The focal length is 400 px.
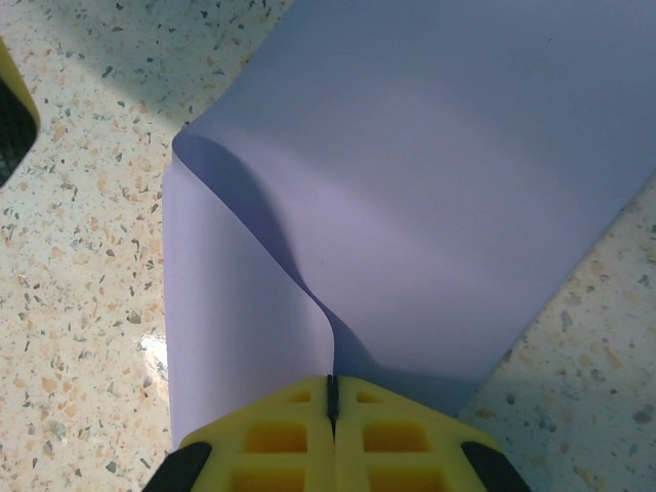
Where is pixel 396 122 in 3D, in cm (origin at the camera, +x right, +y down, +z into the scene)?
(1.7, -3.2, 10.2)

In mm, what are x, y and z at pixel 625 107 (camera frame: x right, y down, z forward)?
(68, -33, 91)

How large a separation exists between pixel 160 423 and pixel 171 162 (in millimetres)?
72

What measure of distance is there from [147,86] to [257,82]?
0.118ft

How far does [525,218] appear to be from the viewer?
0.303 feet

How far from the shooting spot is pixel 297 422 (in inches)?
2.75

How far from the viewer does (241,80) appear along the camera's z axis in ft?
0.372

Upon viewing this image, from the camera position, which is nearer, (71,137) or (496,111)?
(496,111)

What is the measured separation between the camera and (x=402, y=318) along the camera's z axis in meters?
0.095

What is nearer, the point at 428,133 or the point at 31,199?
the point at 428,133

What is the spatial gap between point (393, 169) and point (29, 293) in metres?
0.113

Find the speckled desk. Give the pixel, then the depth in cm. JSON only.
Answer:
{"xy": [72, 205], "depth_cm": 12.0}

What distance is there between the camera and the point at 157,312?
0.110 meters

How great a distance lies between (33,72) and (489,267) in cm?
15.3

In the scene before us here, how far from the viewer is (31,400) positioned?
0.377 ft

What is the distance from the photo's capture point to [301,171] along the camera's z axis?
0.346 feet

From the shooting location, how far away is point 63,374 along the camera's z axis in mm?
114

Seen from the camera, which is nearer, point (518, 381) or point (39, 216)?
point (518, 381)
